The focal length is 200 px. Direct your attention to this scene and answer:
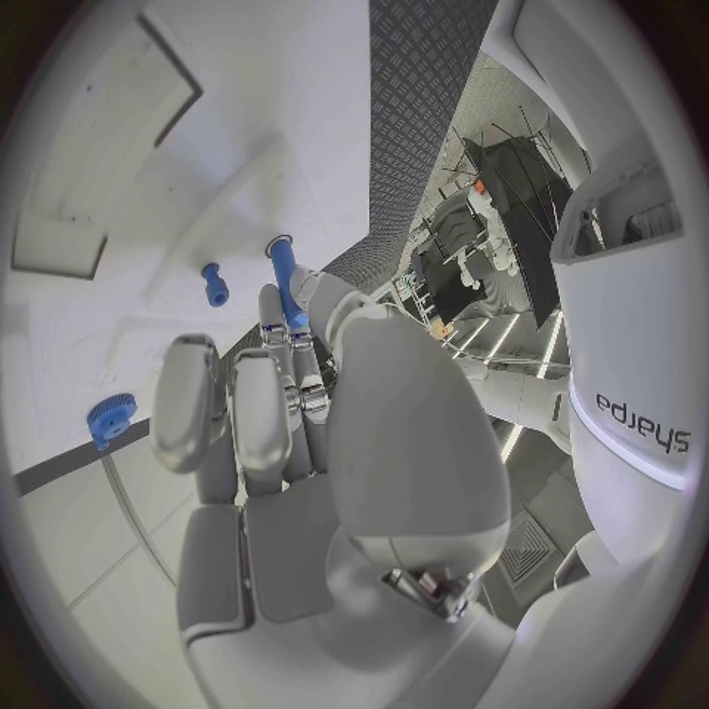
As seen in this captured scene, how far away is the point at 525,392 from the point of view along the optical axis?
32.7cm

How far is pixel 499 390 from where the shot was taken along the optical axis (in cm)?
37.5

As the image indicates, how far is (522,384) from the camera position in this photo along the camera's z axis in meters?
0.34

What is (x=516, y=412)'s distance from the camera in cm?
34.0
